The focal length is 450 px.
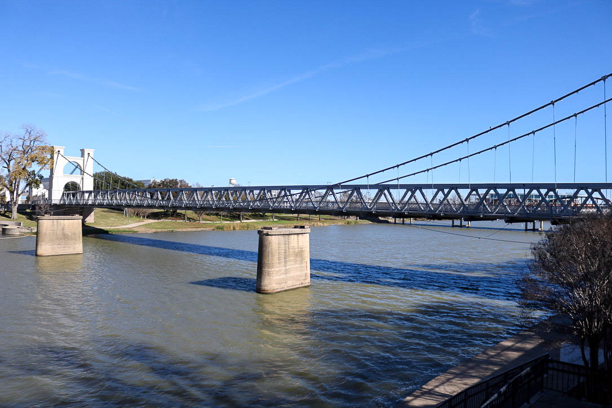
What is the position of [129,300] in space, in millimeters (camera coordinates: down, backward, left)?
(5518, -25750, 10055)

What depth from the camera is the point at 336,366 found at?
16.0 m

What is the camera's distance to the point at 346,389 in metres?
14.2

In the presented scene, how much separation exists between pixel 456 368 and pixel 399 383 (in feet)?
6.78

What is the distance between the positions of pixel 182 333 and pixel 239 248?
3490 centimetres

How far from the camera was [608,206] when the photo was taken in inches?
957

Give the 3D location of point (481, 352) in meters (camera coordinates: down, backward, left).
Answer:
(5.50, -16.70, -6.50)

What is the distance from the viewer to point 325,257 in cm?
4741

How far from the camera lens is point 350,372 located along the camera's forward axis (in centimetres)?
1556

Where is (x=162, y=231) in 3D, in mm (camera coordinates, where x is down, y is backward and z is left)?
(4821, -77938, 24785)

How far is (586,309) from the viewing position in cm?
1369

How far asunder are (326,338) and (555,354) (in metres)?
8.56

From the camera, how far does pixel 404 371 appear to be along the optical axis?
15.6m

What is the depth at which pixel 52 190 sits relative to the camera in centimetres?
7931

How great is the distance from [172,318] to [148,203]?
42896 mm

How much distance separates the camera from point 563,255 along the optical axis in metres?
15.1

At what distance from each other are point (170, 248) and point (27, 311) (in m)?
29.7

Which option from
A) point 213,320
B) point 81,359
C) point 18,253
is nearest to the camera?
point 81,359

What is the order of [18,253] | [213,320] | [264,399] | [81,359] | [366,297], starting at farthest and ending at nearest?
[18,253], [366,297], [213,320], [81,359], [264,399]

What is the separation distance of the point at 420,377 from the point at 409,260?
104ft

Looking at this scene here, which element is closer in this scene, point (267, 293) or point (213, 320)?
point (213, 320)

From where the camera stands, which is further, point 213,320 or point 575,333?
point 213,320
